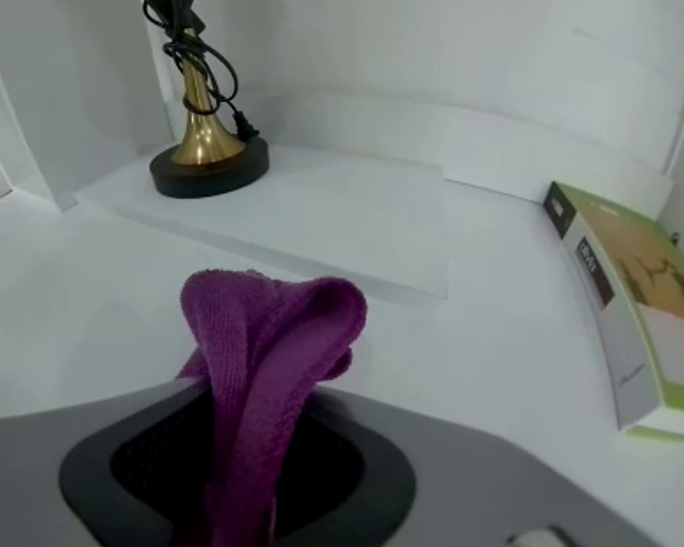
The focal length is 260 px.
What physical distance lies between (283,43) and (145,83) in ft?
0.708

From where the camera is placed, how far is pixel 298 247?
0.179 m

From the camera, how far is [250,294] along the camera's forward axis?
0.094m

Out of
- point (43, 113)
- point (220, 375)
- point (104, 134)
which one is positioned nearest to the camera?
point (220, 375)

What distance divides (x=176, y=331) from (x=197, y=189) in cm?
13.8

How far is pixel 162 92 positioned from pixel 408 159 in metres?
0.372

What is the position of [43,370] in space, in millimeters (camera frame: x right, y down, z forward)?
(-171, 67, 90)

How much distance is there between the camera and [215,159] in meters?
0.214

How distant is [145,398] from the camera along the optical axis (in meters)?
0.067

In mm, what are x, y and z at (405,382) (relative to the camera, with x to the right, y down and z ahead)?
(33, 53, 133)

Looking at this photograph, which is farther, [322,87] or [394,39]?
[322,87]

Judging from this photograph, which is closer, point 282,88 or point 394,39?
point 394,39

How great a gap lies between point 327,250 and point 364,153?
0.589 ft

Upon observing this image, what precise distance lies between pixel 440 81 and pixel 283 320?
0.959 feet

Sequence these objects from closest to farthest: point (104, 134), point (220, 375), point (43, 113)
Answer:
point (220, 375) → point (43, 113) → point (104, 134)

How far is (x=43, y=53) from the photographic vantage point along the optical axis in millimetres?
104

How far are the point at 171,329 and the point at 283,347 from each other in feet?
0.284

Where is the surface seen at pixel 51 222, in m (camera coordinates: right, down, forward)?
(-0.330, -0.055, 0.184)

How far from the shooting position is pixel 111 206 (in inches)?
7.80

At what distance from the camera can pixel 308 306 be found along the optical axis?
3.97 inches

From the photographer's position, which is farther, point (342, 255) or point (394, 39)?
point (394, 39)

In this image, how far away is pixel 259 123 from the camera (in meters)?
0.304

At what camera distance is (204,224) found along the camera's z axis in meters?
0.187
